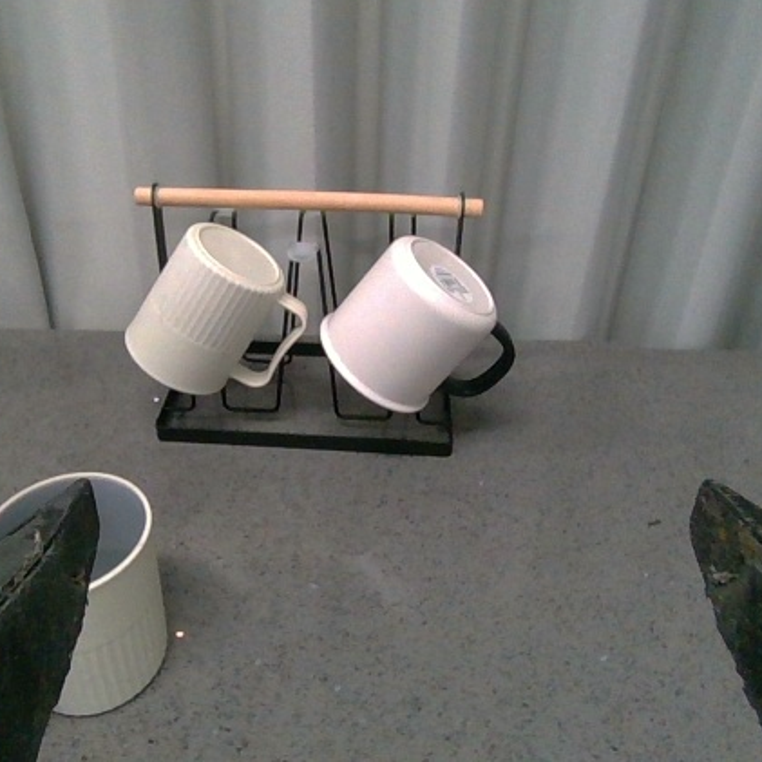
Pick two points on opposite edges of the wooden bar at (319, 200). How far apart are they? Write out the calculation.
True size: about 24.6 cm
Edges: (134, 194), (482, 207)
Apparent size = sqrt((482 - 134)^2 + (207 - 194)^2) = 348 px
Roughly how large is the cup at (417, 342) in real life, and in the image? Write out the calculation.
True size: about 11.2 cm
Edges: (369, 398), (476, 276)
Apparent size = sqrt((476 - 369)^2 + (398 - 276)^2) = 162 px
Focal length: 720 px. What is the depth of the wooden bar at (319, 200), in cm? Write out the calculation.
Distance from the camera = focal length * true size / apparent size = 720 * 24.6 / 348 = 50.9 cm
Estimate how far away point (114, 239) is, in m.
0.657
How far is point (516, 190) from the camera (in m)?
0.661
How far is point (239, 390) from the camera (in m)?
0.600
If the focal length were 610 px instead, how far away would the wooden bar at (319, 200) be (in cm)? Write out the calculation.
Distance from the camera = focal length * true size / apparent size = 610 * 24.6 / 348 = 43.1 cm
